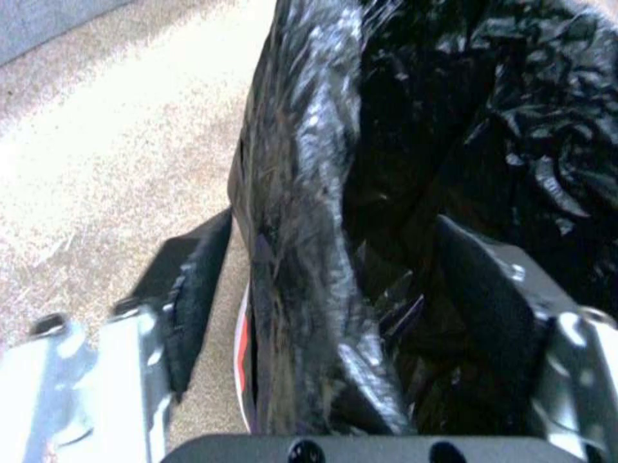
Which sits further from the lens, point (240, 49) or point (229, 281)?

point (240, 49)

What distance is point (147, 178) from the camera at? Give it in inches.

12.8 inches

Camera distance of point (123, 44)? Give it in inches.

14.0 inches

